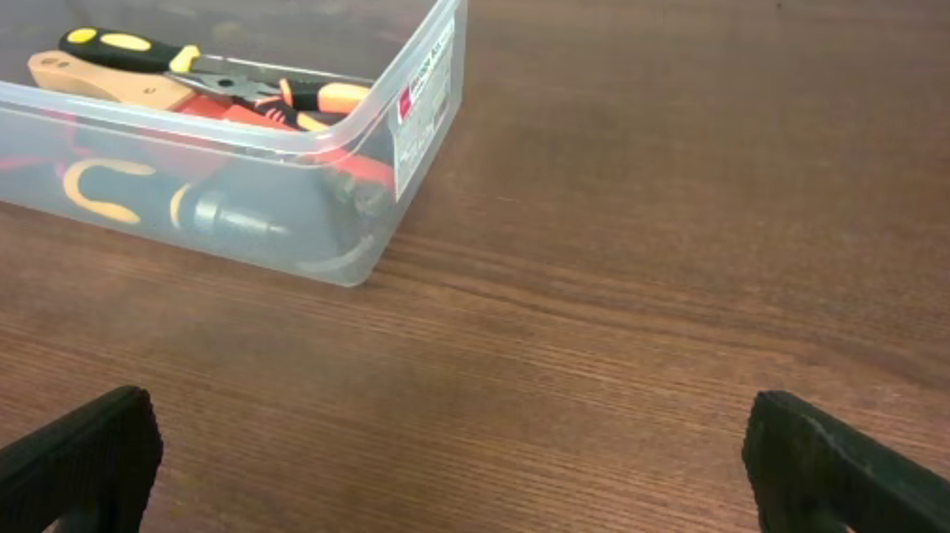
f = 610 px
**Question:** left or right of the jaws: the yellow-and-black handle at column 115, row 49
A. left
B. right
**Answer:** A

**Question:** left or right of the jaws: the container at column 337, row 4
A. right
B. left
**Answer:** B

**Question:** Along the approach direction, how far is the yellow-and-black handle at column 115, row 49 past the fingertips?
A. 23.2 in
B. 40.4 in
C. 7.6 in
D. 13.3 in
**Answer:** D

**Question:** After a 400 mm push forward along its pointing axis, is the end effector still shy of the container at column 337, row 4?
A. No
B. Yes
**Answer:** A

